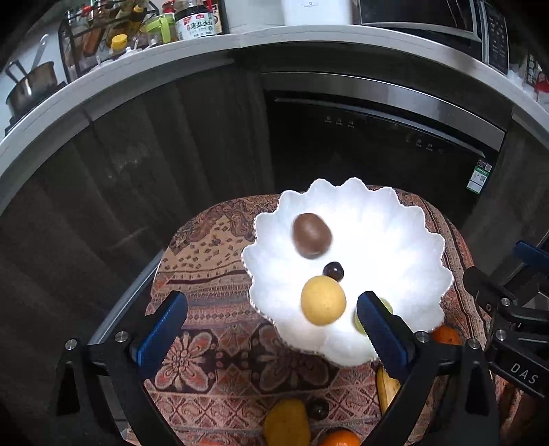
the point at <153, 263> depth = 41.4cm.
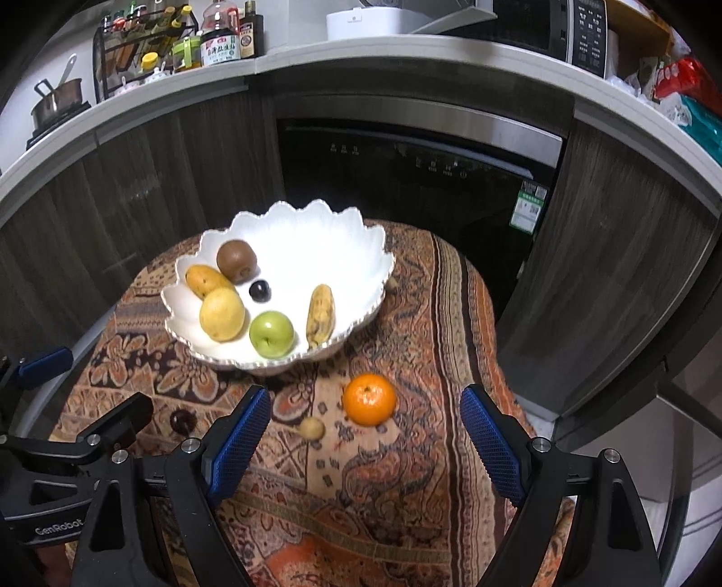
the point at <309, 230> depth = 39.8cm.
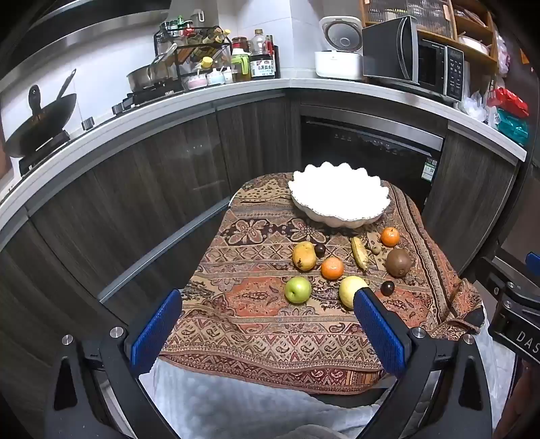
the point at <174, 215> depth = 58.9cm.
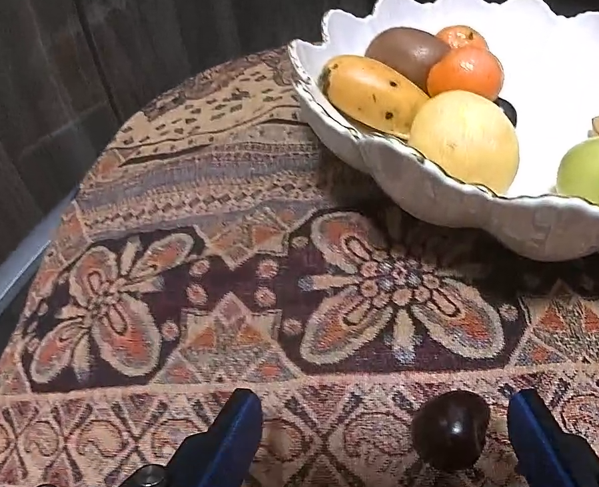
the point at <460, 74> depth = 19.7cm.
